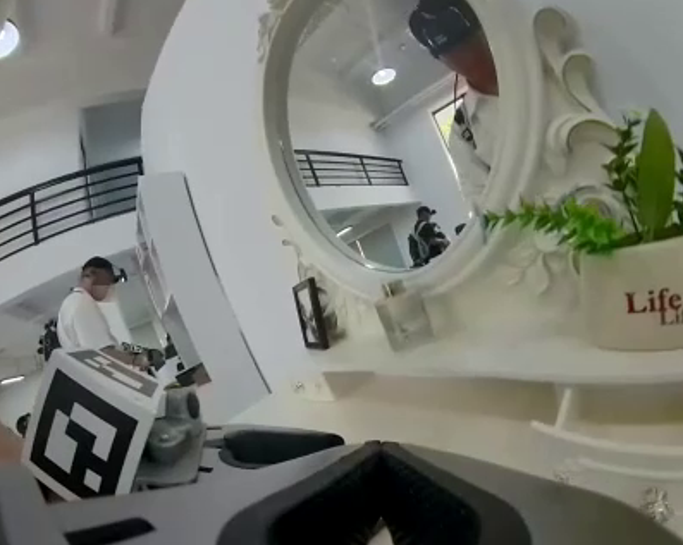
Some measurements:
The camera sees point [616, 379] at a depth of 108 millimeters.
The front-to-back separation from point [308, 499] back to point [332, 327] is 507 millimeters.
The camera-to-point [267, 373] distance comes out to 1293 millimeters.
